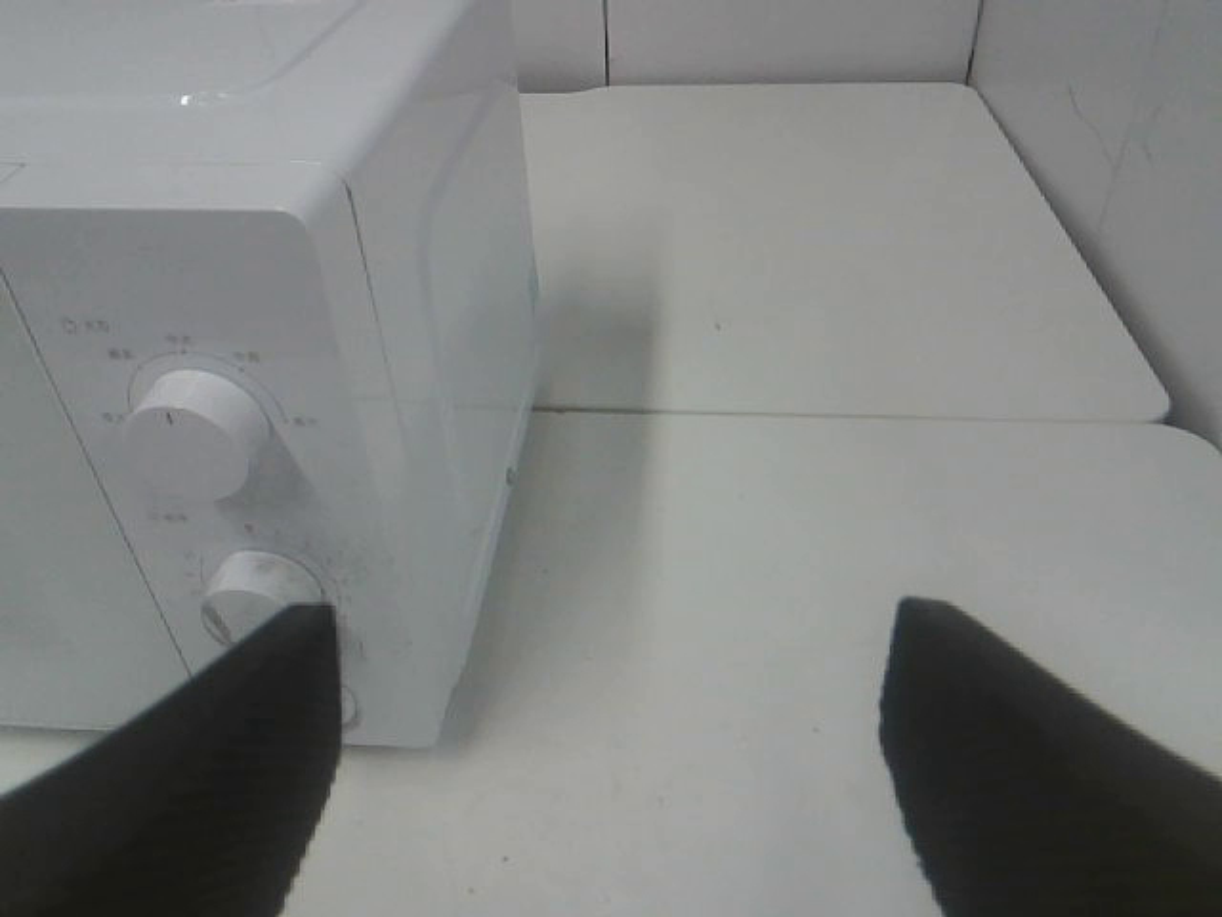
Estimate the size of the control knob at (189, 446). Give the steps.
Actual size ~ 4.1 cm
Edges: (163, 492), (227, 379)
Size in pixels = sqrt((227 - 163)**2 + (492 - 379)**2) = 130 px
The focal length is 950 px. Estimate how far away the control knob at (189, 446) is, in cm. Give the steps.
Depth = focal length * actual size / size in pixels = 950 * 4.1 / 130 = 30.0 cm
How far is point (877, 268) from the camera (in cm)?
73.4
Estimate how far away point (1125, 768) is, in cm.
8.0
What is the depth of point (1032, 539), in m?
0.50
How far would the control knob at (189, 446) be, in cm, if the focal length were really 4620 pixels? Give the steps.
Depth = focal length * actual size / size in pixels = 4620 * 4.1 / 130 = 145.7 cm
